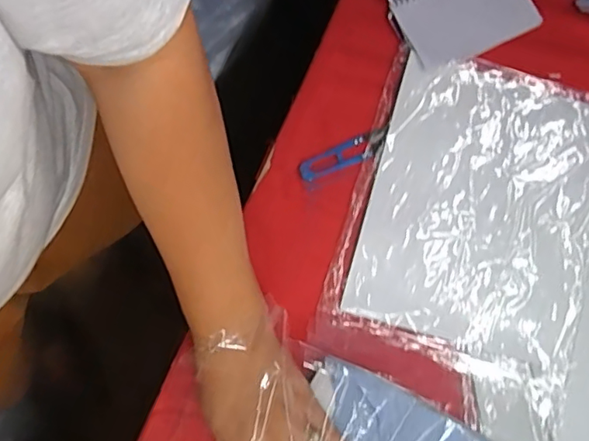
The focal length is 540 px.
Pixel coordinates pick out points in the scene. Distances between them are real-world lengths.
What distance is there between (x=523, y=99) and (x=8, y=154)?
451 millimetres

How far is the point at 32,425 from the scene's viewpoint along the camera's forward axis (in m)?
1.11

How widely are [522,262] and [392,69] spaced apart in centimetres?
22.5

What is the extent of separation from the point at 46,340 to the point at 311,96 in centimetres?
98.9

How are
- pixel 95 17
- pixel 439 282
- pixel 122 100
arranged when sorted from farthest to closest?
pixel 439 282 → pixel 122 100 → pixel 95 17

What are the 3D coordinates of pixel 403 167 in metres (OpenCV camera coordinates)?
(0.103, -0.051, 0.508)

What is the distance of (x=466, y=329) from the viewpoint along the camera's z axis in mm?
478

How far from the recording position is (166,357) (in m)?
1.28

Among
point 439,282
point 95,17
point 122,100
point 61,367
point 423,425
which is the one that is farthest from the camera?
point 61,367

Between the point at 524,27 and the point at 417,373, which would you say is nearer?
the point at 417,373

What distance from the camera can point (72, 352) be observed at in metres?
1.24

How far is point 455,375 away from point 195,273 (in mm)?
243

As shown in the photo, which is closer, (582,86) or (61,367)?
(582,86)

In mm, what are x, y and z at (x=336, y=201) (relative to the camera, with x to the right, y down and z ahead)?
(40, -17, 506)

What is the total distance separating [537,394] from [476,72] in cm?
30.7

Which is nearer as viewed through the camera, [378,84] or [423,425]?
[423,425]

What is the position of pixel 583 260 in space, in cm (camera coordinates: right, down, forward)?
(26.8, 3.7, 49.1)

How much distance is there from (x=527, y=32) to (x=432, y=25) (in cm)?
9.5

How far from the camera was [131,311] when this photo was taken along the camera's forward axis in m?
1.32

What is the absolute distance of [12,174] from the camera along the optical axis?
28.4cm

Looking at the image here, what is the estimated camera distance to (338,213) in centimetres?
50.5

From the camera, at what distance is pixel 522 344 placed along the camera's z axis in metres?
0.47

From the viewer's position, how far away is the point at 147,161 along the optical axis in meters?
0.37
